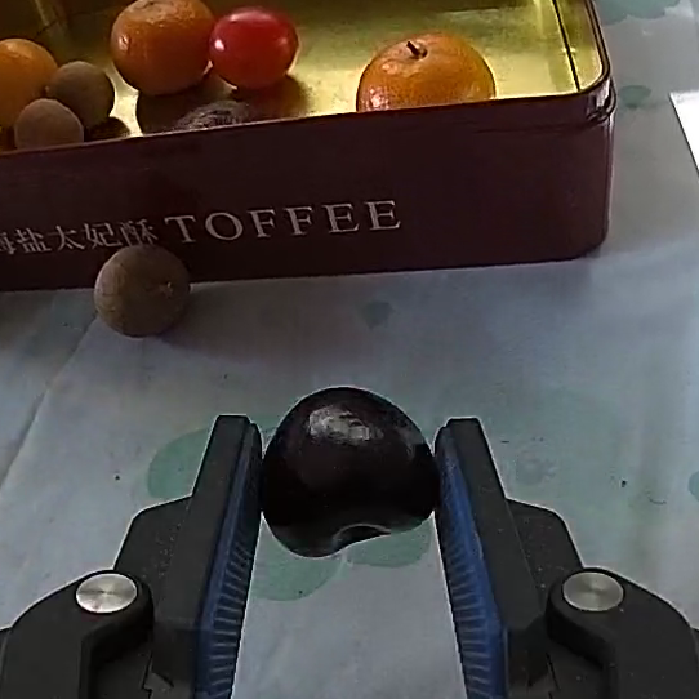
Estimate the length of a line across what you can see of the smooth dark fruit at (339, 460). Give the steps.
Actual span ≈ 2.4 cm
Endpoints: (318, 393), (366, 540)
Span in pixels = √((366 − 318)² + (540 − 393)²) = 155 px
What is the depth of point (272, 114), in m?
0.271
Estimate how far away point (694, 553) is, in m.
0.141
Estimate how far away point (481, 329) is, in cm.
19.3
